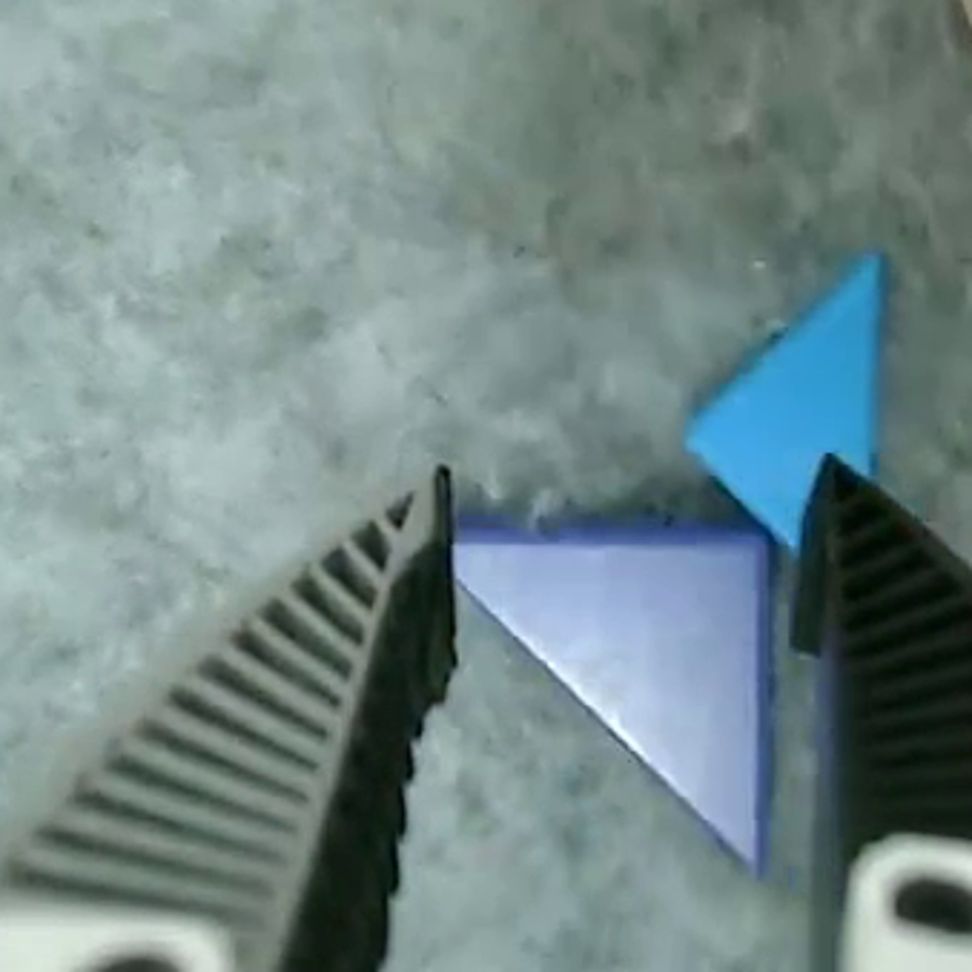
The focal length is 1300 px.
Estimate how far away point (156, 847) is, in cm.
8.0
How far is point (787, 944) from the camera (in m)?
0.183
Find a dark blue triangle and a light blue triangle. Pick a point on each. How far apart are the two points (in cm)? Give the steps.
Dark blue triangle: pixel (646, 617), depth ≈ 15.9 cm
Light blue triangle: pixel (807, 399), depth ≈ 15.7 cm
Gap in the image plane ≈ 3.3 cm
Depth gap = 15.9 - 15.7 = 0.2 cm
Straight-line distance = √(gap in the image plane² + depth gap²) = √(3.3² + 0.2²) = 3.3 cm
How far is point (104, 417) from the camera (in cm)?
17.9
